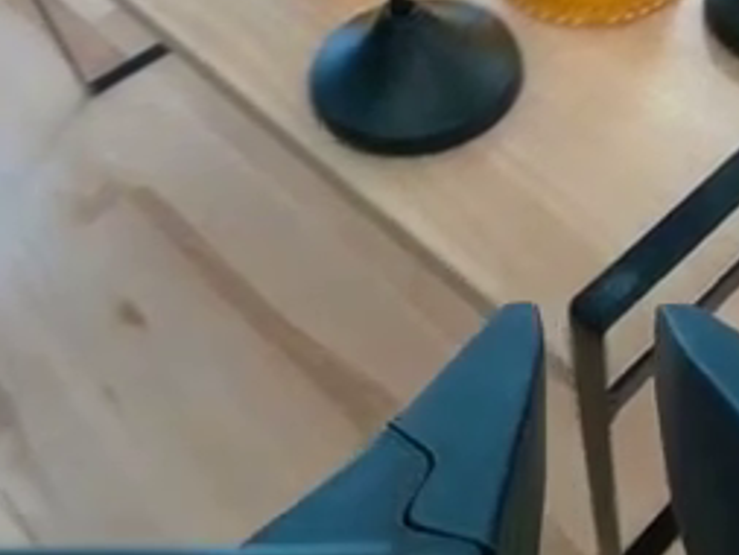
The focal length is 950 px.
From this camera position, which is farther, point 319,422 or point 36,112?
point 36,112

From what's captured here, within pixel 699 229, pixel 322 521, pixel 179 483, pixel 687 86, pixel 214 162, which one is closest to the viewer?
pixel 322 521

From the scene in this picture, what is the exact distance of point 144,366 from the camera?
17.61 inches

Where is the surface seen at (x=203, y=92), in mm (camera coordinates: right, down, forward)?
(-92, -106, 553)

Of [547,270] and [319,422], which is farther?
[319,422]

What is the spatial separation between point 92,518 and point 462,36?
0.811 feet

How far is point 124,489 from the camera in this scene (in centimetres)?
41.4

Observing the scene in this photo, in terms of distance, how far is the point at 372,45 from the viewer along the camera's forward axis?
0.968 ft

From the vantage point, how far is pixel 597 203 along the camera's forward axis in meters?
0.265

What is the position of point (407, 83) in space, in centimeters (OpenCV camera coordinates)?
(1.2, -5.9, 28.8)

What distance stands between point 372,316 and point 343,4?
5.97 inches

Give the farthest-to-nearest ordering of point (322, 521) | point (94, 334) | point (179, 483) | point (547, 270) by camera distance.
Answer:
point (94, 334)
point (179, 483)
point (547, 270)
point (322, 521)

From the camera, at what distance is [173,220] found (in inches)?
19.61

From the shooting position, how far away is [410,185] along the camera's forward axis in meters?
0.283

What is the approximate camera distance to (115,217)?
50.8 centimetres

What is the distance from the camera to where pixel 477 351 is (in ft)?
0.301

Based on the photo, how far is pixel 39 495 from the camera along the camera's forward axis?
0.420 m

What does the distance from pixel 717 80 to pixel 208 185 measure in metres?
0.295

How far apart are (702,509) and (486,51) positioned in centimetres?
22.6

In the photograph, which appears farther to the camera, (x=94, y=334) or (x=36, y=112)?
(x=36, y=112)

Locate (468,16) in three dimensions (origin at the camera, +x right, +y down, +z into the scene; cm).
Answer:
(3.2, -8.4, 29.8)

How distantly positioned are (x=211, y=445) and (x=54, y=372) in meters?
0.089

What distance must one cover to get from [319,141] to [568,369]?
0.112 meters
